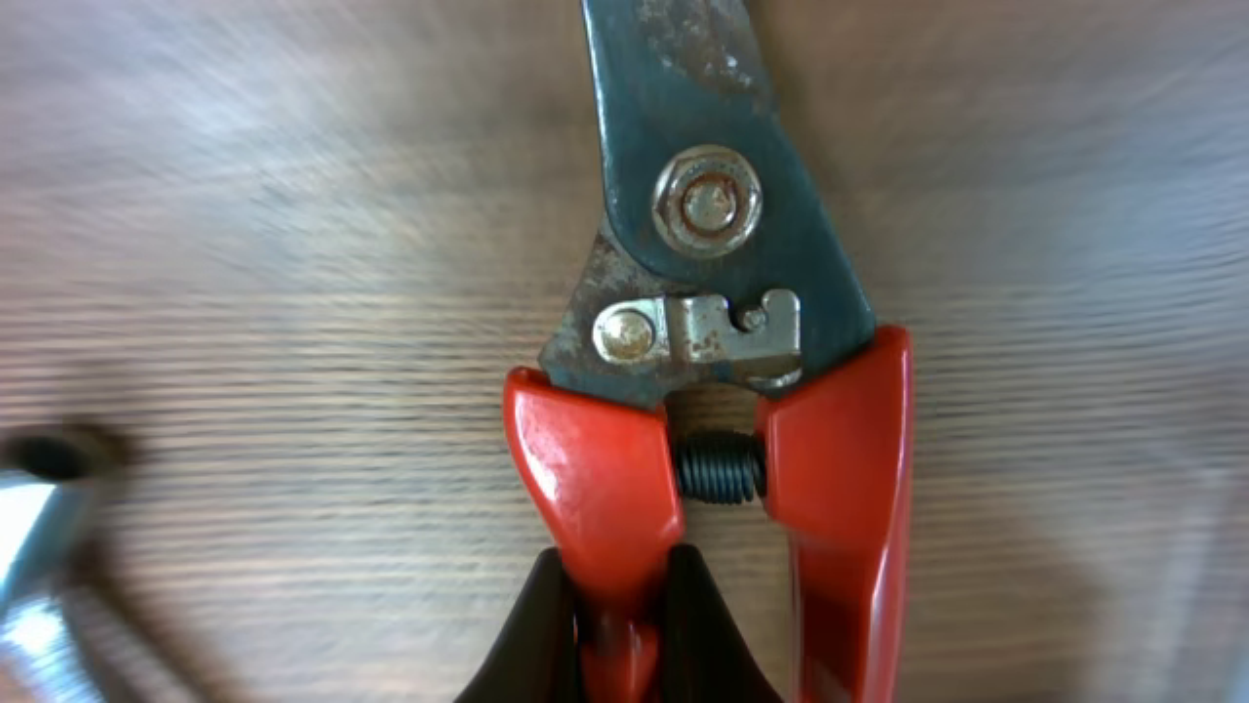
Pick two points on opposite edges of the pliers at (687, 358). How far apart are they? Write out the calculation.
Actual size ≈ 4.8 cm
Opposite edges: (547, 345), (910, 381)
Size in pixels = √((910 - 547)² + (381 - 345)²) = 365 px
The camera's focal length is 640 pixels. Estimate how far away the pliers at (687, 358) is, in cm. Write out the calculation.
Depth = focal length × actual size / size in pixels = 640 × 4.8 / 365 = 8.4 cm
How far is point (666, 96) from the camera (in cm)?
7.8
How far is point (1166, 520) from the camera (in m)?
0.12
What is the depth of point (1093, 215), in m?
0.10
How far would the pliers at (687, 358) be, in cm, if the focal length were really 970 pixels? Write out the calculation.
Depth = focal length × actual size / size in pixels = 970 × 4.8 / 365 = 12.8 cm
